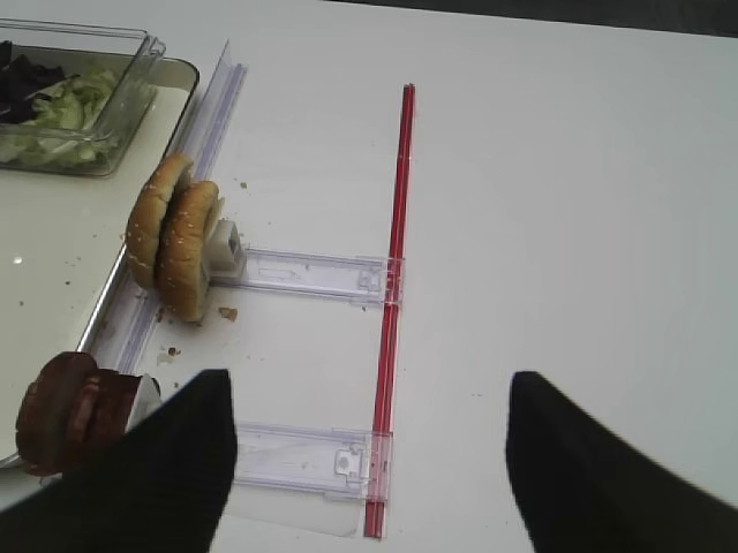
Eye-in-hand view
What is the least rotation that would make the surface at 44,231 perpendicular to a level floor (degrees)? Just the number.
90

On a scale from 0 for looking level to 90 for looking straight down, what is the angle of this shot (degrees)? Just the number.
55

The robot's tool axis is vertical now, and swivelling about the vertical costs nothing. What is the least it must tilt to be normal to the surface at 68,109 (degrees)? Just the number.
1

